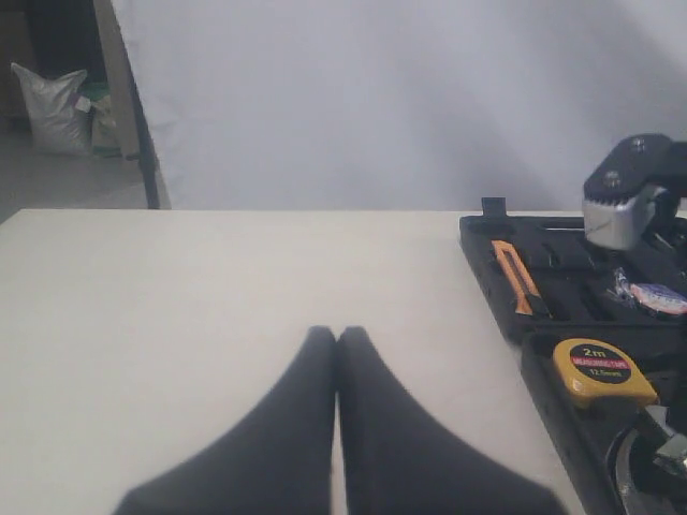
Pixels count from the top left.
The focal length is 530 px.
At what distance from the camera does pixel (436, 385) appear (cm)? 39.0 cm from the camera.
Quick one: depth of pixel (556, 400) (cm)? About 32.5 cm.
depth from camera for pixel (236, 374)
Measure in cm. Looks like 43.4 cm.
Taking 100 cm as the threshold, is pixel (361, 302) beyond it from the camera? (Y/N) N.
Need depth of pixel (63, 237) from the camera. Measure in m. It's 0.605 m away.
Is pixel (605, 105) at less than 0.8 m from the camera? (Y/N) Y.
